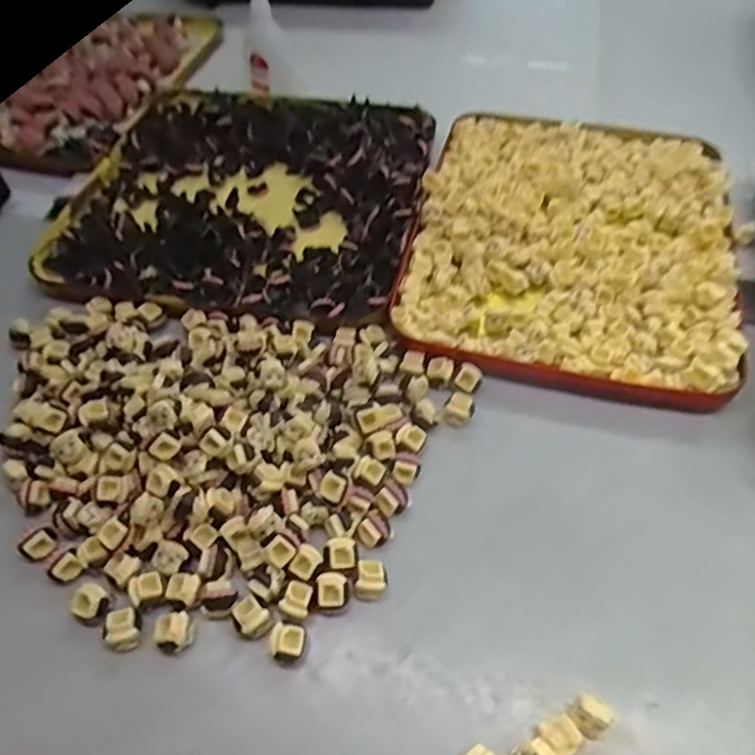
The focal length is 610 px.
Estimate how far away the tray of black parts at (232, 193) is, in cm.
44.8
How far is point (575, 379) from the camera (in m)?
0.393
